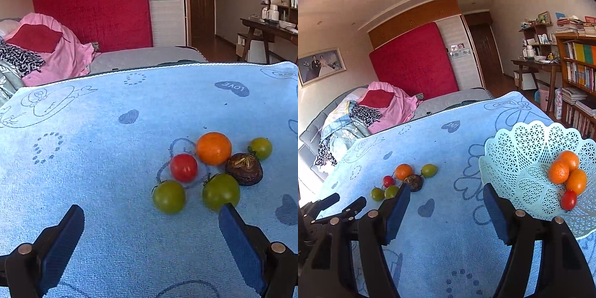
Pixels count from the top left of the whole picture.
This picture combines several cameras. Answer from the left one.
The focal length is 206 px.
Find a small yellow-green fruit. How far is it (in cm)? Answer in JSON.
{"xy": [261, 148], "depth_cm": 21.0}
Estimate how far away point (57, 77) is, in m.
1.16
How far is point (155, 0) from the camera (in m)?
2.53
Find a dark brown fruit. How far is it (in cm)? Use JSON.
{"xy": [244, 169], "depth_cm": 18.9}
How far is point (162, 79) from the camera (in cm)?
41.9
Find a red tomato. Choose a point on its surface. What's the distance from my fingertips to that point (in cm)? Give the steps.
Where the fingertips would meet: at (150, 205), depth ≈ 13.1 cm
Red tomato: at (184, 167), depth ≈ 19.8 cm
Ahead = object depth - fingertip depth = 19.8 - 13.1 = 6.7 cm
Right of the fingertips ≈ 3.2 cm
Down from the fingertips ≈ -1.9 cm
Straight-line distance = √(ahead² + right² + down²) = √(6.7² + 3.2² + (-1.9)²) = 7.7 cm
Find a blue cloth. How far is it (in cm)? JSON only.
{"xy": [93, 145], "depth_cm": 26.2}
